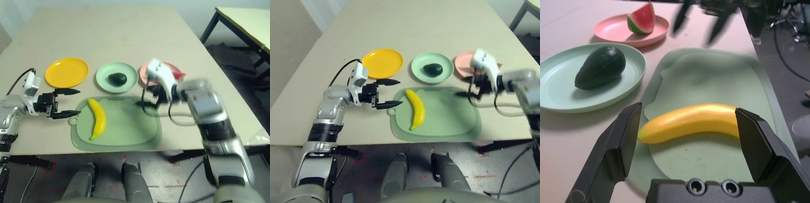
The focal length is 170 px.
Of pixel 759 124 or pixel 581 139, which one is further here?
pixel 581 139

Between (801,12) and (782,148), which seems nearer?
(782,148)

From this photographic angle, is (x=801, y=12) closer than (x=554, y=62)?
No

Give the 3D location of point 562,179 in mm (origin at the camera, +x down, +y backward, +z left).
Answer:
(87, -186, 127)

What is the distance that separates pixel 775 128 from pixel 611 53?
0.879ft

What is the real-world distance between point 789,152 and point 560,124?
277 millimetres

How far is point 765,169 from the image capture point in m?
0.083

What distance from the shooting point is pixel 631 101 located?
10.69 inches

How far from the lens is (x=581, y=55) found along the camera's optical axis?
1.138ft

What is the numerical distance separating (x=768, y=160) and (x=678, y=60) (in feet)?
0.998

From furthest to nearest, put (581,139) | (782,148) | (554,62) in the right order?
(554,62), (581,139), (782,148)

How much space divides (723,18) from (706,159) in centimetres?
22.0

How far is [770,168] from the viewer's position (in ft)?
0.267

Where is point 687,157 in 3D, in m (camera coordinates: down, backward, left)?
(0.065, -0.199, -0.015)

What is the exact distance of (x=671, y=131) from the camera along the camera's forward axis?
200mm

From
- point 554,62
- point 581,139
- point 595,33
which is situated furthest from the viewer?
point 595,33

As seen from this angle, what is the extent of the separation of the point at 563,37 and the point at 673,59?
0.320m

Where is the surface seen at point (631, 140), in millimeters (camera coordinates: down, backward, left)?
(22, -99, 26)

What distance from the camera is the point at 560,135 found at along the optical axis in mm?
229

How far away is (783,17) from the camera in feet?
7.789

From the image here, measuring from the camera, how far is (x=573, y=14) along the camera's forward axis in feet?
1.834

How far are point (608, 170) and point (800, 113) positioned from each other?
59.36 inches

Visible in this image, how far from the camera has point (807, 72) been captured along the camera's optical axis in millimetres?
1585
